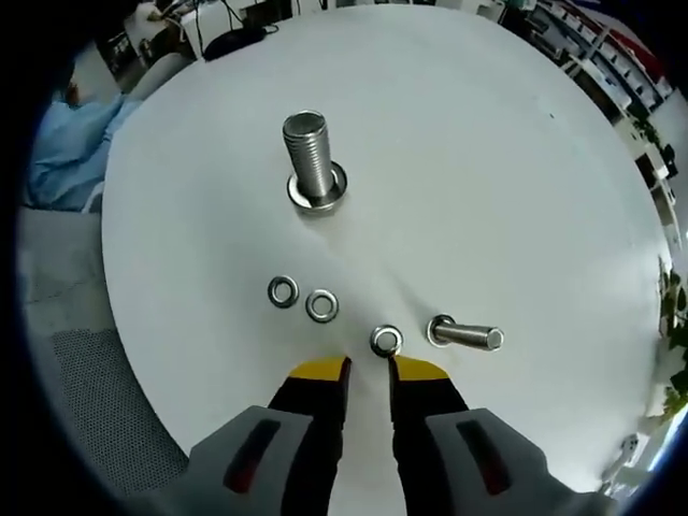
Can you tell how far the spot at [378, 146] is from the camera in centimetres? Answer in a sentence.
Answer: The spot at [378, 146] has a depth from the camera of 16 cm.
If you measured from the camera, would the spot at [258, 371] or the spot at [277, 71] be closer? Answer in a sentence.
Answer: Comparing the spot at [258, 371] with the spot at [277, 71], the nearer to the camera is the spot at [258, 371].
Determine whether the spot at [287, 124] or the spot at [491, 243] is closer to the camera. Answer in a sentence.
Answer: The nearer to the camera, of the spot at [287, 124] and the spot at [491, 243], is the spot at [287, 124].
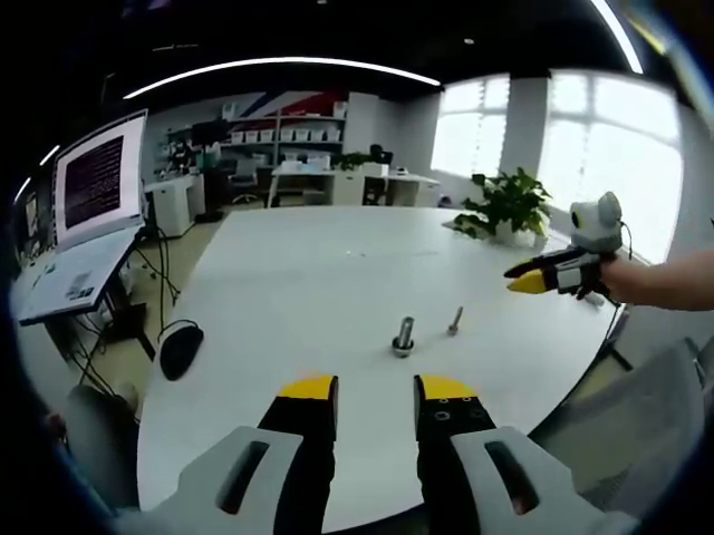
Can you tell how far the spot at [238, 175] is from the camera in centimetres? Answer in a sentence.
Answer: The spot at [238, 175] has a depth from the camera of 411 cm.
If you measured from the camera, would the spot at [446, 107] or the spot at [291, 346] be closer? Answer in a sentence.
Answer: Comparing the spot at [446, 107] with the spot at [291, 346], the nearer to the camera is the spot at [291, 346].
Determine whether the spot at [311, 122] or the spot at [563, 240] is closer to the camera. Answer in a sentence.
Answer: The nearer to the camera, of the spot at [311, 122] and the spot at [563, 240], is the spot at [563, 240].
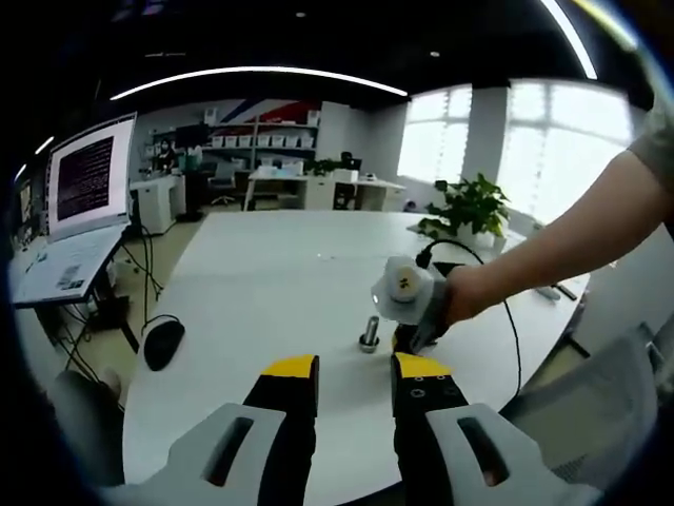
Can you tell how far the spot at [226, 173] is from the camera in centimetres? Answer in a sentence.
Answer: The spot at [226, 173] has a depth from the camera of 430 cm.
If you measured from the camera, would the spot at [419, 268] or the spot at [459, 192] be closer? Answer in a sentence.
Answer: Comparing the spot at [419, 268] with the spot at [459, 192], the nearer to the camera is the spot at [419, 268].
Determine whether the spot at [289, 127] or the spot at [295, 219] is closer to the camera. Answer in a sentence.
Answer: The nearer to the camera, of the spot at [289, 127] and the spot at [295, 219], is the spot at [295, 219].
